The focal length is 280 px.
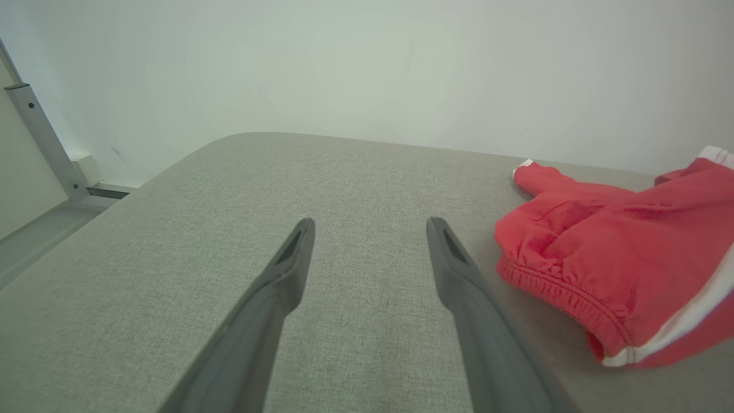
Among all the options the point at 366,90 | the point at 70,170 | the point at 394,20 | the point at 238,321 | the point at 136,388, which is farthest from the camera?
the point at 70,170

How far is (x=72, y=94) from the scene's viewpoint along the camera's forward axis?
0.67m

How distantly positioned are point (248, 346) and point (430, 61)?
630mm

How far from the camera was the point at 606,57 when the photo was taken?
0.52 meters

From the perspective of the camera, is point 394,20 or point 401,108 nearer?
point 394,20

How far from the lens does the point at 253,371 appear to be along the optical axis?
0.06 metres

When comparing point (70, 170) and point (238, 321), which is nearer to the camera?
point (238, 321)

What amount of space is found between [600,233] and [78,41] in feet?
3.36

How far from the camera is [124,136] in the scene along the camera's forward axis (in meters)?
0.72

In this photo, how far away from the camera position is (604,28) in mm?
497

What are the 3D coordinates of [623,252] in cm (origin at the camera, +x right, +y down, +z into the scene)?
(16.9, 2.3, 17.7)

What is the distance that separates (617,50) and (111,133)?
120.1 cm

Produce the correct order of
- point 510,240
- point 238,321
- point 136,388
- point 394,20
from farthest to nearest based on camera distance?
point 394,20, point 510,240, point 136,388, point 238,321

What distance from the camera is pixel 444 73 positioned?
57.3 centimetres

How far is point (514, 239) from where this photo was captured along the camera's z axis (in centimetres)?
21.3

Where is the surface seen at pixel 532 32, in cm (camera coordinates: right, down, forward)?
(31.5, -35.4, 51.5)

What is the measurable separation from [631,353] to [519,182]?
0.747 ft

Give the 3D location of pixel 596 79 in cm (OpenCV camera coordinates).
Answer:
(46.4, -28.1, 54.4)

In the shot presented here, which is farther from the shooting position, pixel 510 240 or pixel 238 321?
pixel 510 240

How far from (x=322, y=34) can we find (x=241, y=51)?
18.4cm

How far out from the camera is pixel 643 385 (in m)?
0.18

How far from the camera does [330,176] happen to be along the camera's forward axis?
351 mm

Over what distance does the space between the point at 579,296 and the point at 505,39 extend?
0.55m
